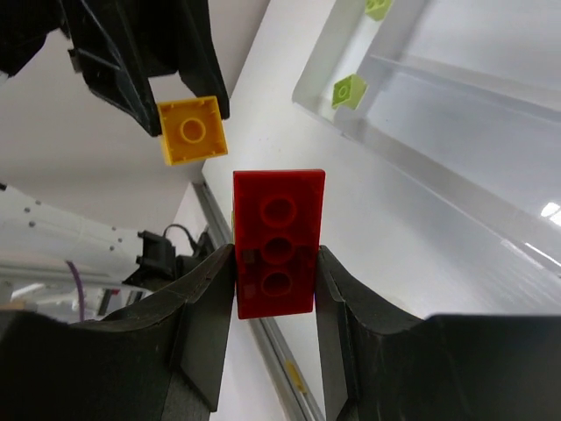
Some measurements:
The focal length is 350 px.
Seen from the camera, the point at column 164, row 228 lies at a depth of 34.1 in.
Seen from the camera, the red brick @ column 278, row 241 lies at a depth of 5.0 in.
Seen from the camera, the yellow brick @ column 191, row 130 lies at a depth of 7.1 in.
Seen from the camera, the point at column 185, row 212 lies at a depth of 31.8 in.
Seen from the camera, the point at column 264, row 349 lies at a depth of 17.6 in.
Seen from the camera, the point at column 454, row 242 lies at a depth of 10.6 in.
